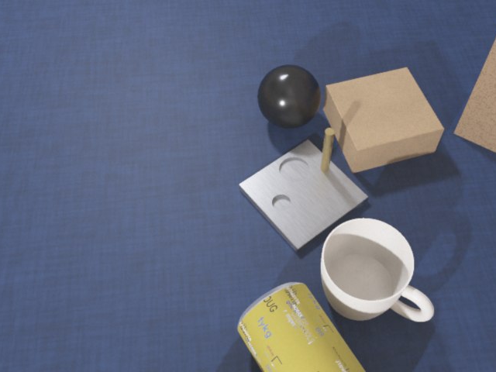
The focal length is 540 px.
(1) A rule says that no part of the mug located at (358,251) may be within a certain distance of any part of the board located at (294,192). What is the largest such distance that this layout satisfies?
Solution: 2.9 cm
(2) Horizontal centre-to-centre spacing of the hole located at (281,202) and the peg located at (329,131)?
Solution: 6.0 cm
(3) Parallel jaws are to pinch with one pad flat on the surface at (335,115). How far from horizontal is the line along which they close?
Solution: 1°
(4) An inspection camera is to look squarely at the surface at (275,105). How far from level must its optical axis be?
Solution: 27°
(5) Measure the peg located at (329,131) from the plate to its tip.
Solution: 6.0 cm
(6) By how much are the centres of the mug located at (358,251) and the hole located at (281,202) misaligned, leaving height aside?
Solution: 11.0 cm
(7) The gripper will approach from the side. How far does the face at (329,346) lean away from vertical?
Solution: 62°
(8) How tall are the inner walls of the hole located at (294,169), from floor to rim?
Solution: 0.3 cm
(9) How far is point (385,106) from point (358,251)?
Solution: 15.7 cm
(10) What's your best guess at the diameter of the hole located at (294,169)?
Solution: 3.1 cm
